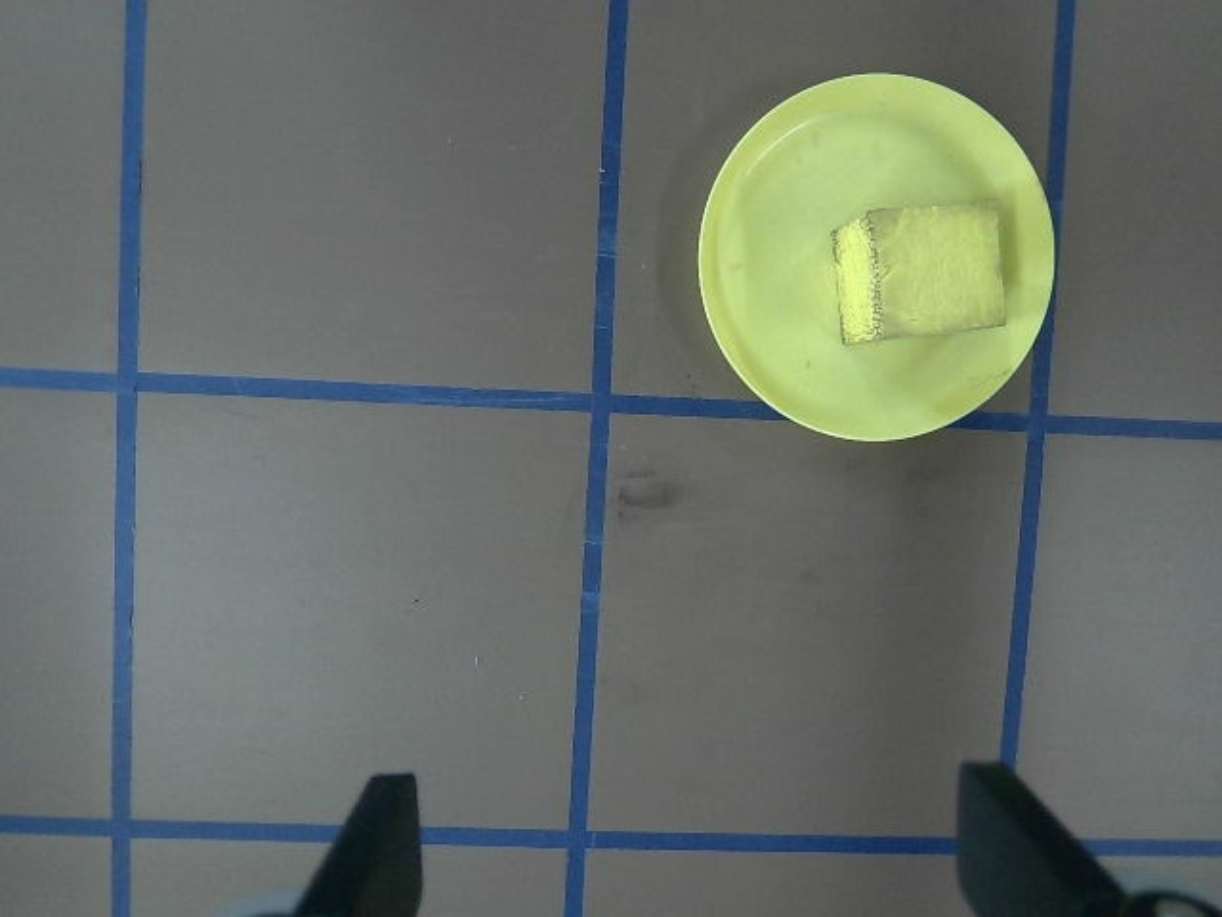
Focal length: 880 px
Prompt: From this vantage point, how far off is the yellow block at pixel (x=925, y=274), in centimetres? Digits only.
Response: 40.7

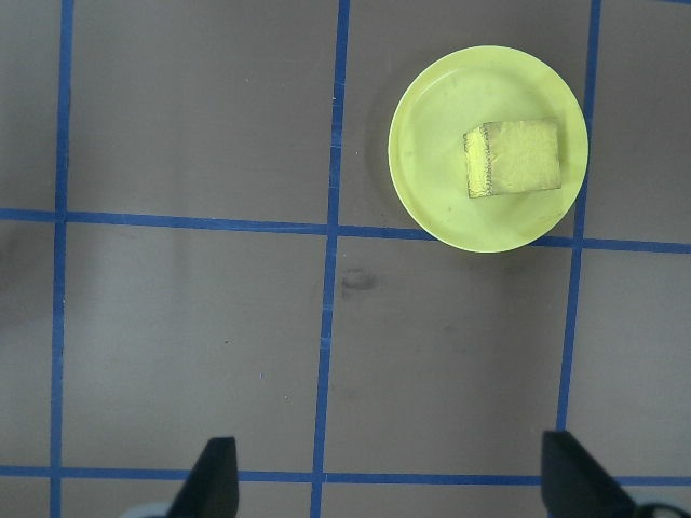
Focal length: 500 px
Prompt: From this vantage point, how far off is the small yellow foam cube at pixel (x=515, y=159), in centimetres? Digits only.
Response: 40.9

